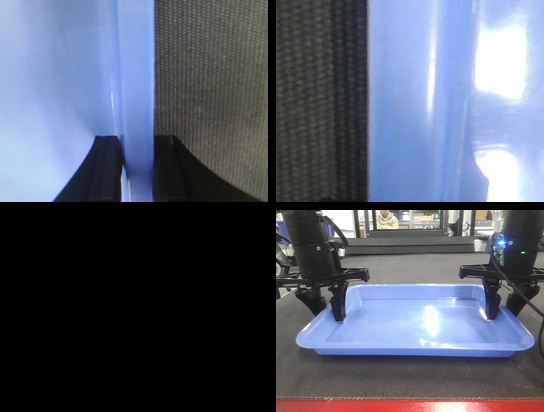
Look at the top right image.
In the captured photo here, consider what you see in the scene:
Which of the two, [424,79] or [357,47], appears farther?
[357,47]

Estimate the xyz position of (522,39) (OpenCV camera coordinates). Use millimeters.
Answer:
(30, -16, 131)

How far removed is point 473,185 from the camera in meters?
0.141

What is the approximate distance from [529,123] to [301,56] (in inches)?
2.55

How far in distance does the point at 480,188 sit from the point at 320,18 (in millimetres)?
65

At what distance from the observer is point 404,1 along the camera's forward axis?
91 mm

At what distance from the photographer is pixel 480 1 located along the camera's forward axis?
127 millimetres

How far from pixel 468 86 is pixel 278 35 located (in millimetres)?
51

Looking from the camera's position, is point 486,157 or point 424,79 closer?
point 424,79

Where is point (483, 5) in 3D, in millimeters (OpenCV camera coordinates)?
(19, -24, 127)

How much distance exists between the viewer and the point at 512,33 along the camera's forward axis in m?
0.131

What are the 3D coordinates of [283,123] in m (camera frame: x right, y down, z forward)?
(-0.034, 0.006, 0.133)

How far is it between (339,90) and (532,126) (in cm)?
5.4

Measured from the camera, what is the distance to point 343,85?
0.432 ft

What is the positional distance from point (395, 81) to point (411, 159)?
0.052 ft

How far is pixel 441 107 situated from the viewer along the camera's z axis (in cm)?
9.8

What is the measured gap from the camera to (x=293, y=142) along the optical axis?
0.135 m

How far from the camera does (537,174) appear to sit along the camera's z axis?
142 millimetres

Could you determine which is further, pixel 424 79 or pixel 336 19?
pixel 336 19

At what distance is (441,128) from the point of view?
98mm
